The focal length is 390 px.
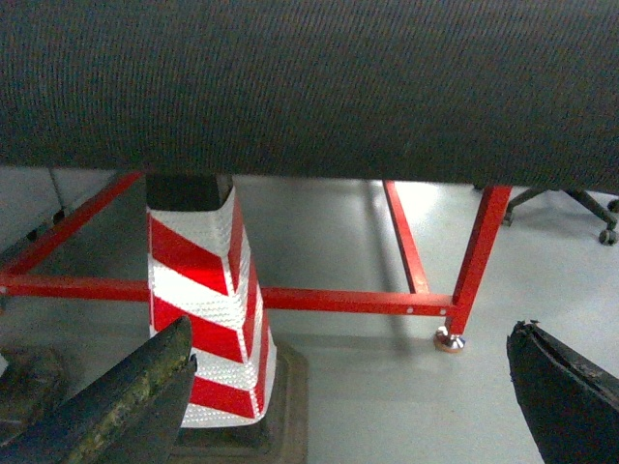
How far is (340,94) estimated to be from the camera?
113 mm

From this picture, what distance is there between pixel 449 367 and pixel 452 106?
936 mm

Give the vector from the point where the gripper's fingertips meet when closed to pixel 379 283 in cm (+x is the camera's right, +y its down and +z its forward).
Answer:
(18.6, 11.5, 110.2)

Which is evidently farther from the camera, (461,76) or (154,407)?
(461,76)

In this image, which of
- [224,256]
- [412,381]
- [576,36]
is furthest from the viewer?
[412,381]

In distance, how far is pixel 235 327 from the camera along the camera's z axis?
0.60 m

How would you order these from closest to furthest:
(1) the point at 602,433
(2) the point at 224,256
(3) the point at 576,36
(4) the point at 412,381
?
(1) the point at 602,433 < (3) the point at 576,36 < (2) the point at 224,256 < (4) the point at 412,381

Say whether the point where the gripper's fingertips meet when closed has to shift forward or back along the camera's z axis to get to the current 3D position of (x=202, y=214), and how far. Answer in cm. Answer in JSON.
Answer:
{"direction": "forward", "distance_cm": 41.6}

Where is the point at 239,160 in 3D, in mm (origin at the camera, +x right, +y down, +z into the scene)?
(-25, -26, 126)

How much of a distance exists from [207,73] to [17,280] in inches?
43.87

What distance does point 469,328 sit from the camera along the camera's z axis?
1.05 m

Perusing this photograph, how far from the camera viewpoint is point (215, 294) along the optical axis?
1.868 ft

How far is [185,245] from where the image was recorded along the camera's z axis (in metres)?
0.54

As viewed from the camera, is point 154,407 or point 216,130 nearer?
point 154,407

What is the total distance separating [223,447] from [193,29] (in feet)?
2.45

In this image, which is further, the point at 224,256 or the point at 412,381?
the point at 412,381

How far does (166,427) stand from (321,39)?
0.10 metres

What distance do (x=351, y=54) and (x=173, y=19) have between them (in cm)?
5.1

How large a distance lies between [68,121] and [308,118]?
2.96 inches

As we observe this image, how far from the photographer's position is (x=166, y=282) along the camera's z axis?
22.02 inches

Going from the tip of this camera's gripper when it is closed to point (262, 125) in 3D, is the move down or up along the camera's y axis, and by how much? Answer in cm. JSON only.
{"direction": "up", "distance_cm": 5.8}

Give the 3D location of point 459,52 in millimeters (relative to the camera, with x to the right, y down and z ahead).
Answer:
(40, -53, 109)

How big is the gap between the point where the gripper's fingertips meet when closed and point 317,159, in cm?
5.5

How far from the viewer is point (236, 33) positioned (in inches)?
4.24

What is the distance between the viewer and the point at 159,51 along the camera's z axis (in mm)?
110

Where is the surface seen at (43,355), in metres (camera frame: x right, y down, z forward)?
(-0.615, 0.261, 0.862)

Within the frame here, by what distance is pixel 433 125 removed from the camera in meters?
0.12
